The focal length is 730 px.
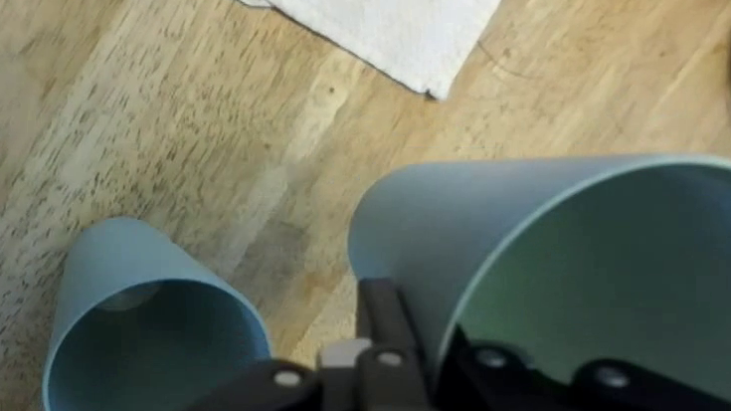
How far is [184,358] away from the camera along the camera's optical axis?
1.115ft

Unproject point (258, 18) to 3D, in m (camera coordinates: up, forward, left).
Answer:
(0.096, 0.377, 0.056)

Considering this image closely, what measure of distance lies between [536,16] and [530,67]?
29 millimetres

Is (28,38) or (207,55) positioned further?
(207,55)

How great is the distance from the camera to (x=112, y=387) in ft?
1.046

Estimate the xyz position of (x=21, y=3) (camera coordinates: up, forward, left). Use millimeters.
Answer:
(93, 323, 158)

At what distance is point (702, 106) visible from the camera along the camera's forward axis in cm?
53.4

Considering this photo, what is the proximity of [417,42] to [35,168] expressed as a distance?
0.709 feet

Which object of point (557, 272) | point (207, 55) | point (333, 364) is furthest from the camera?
point (207, 55)

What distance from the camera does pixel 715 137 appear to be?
1.798ft

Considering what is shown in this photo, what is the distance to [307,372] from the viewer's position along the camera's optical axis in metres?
0.122

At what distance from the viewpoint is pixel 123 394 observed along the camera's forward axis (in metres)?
0.317

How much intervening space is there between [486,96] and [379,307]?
32.0 centimetres

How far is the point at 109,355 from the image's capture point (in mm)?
343

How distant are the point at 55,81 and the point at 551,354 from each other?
257 mm

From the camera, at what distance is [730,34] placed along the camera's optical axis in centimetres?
52.4

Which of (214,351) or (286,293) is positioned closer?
(214,351)

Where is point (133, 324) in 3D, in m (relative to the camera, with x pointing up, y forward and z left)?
(-0.064, 0.374, 0.123)

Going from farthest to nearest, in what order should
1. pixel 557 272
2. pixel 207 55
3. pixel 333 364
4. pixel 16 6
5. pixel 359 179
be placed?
pixel 359 179 > pixel 207 55 > pixel 16 6 > pixel 557 272 > pixel 333 364

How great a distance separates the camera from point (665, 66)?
0.508m

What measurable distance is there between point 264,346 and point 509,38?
257mm

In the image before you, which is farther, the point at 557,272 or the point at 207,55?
the point at 207,55

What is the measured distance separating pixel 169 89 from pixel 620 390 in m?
0.296
